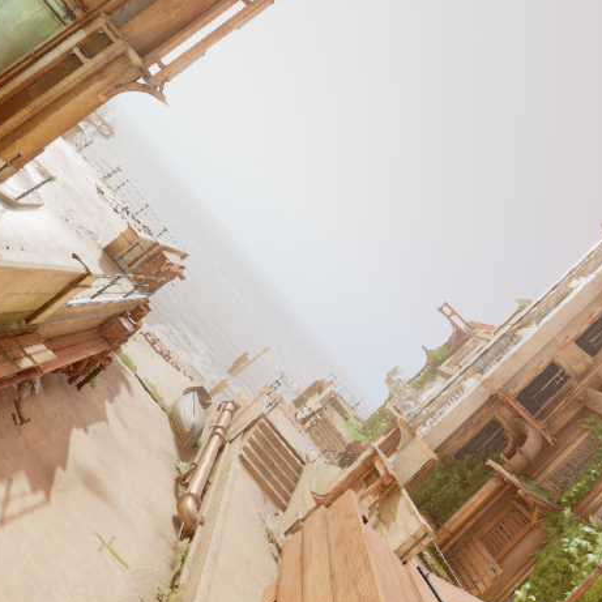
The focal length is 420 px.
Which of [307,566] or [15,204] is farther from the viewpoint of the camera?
[15,204]

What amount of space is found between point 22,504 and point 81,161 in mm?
18719

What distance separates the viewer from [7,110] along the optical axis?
971cm

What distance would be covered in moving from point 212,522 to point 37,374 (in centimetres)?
656

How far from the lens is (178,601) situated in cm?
1013

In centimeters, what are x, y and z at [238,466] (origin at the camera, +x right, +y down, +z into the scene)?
(-237, 627, 1691)

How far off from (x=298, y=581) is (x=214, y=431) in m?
18.2

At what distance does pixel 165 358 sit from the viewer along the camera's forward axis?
102ft

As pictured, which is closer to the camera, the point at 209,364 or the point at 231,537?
the point at 231,537

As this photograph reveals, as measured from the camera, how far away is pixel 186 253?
21.7 m

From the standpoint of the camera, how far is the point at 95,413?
1367 centimetres

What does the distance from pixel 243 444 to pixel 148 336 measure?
15.3m

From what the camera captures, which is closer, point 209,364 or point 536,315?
point 536,315

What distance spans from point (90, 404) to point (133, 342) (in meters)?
12.0

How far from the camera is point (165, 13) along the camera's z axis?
9.94 meters

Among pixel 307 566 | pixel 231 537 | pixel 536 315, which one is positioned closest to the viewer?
pixel 307 566

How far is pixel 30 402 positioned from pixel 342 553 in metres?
10.4

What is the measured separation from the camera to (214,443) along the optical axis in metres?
18.6

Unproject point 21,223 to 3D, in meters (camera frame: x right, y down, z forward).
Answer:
(-6.63, -1.89, 10.07)

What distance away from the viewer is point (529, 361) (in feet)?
63.1

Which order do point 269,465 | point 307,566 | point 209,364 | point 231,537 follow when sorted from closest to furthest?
1. point 307,566
2. point 231,537
3. point 269,465
4. point 209,364

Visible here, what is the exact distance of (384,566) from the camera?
2.49 meters

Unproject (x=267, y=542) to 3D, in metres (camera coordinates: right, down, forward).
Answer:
(-1.07, 7.79, 14.57)
